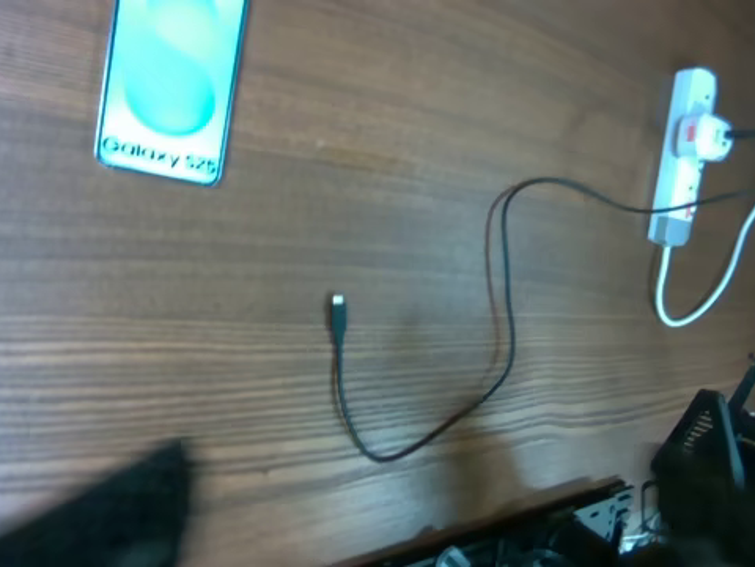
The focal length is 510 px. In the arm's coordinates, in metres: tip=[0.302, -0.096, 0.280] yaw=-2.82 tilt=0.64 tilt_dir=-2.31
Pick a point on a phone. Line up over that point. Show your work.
Phone: at (175, 37)
Going straight down, the gripper lands at: (189, 273)
Gap right in the image ≈ -0.001 m
Gap up in the image ≈ 0.147 m
Image right, in the arm's axes = (cos(yaw), sin(yaw)) = (cos(-2.82), sin(-2.82)) = (-0.949, -0.316)
Image up, in the arm's axes = (-sin(yaw), cos(yaw)) = (0.316, -0.949)
Move = gap right × image right + gap up × image up = -0.001 × (-0.949, -0.316) + 0.147 × (0.316, -0.949) = (0.047, -0.139) m
New position = tip + move = (0.302, -0.096) + (0.047, -0.139) = (0.349, -0.235) m
Distance to move = √(0.047² + (-0.139)²) = 0.147 m
Already lined up (within 0.02 m)? 0.147 ≥ 0.02, so no
